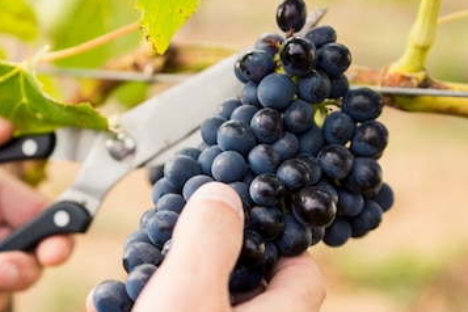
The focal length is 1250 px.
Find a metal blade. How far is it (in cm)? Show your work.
Position in the image: (152, 131)
Edge pixels: (60, 198), (235, 60)
Span in the image = sqrt((235 - 60)^2 + (198 - 60)^2) = 223 px
Real span ≈ 9.3 cm
Depth = focal length * real span / span in the image = 1250 * 9.3 / 223 = 52.1 cm
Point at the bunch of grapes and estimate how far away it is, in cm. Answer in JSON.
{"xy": [268, 169], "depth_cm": 43.0}
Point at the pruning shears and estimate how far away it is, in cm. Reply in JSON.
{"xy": [80, 197], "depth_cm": 55.0}
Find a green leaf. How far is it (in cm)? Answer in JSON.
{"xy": [3, 91], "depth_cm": 54.8}
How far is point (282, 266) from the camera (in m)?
0.44
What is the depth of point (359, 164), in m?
0.45
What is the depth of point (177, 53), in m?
0.57
